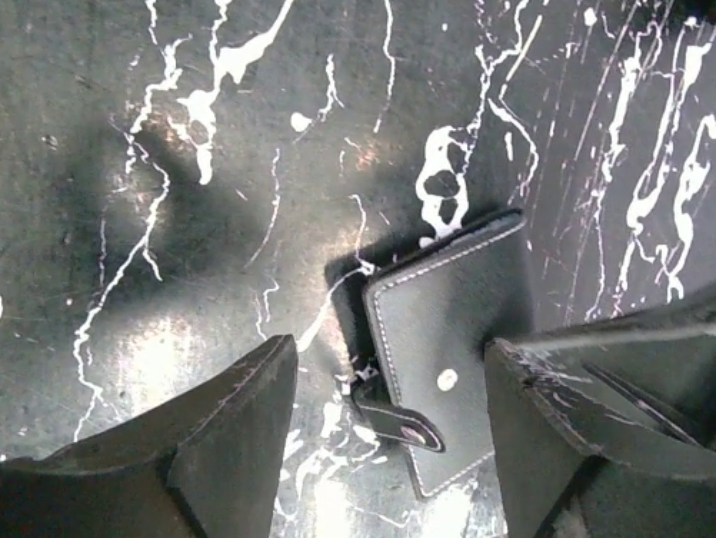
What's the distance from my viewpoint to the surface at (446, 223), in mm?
It's roughly 218mm from the lens.

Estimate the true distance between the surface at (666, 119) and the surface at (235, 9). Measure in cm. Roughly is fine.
Around 22cm, point to point.

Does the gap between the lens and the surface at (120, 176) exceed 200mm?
nope

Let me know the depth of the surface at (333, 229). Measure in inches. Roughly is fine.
8in or so.

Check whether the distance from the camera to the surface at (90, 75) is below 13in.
yep

